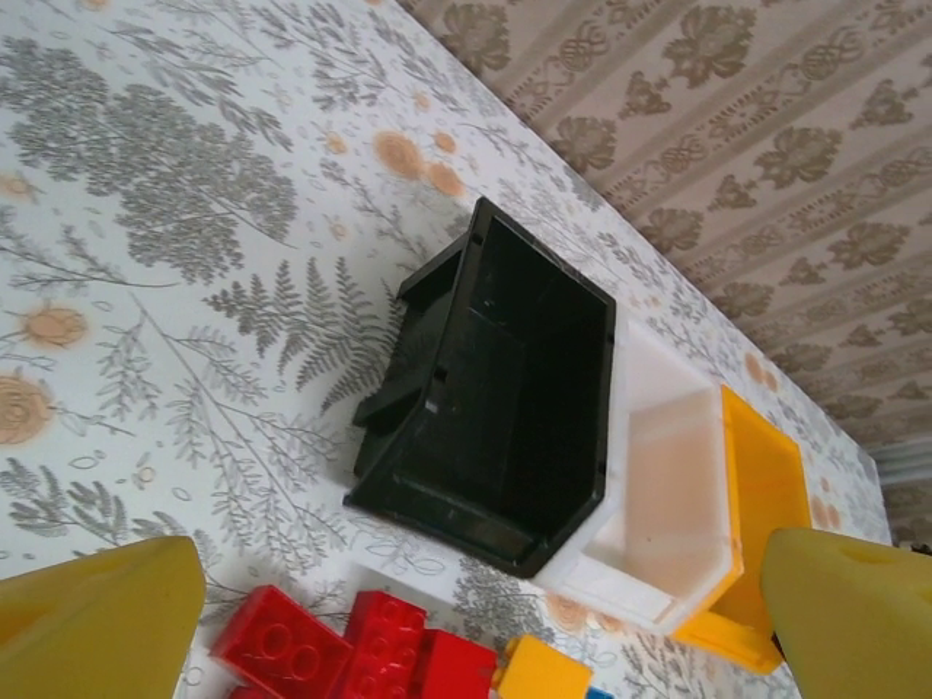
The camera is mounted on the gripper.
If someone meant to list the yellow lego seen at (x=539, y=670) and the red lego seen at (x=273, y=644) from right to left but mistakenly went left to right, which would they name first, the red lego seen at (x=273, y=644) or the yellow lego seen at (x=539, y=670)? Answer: the red lego
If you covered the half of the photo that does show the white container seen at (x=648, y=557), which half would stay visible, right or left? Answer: left
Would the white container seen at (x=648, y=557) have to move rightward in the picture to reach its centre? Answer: no
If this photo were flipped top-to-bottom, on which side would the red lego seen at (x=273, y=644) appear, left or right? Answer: left
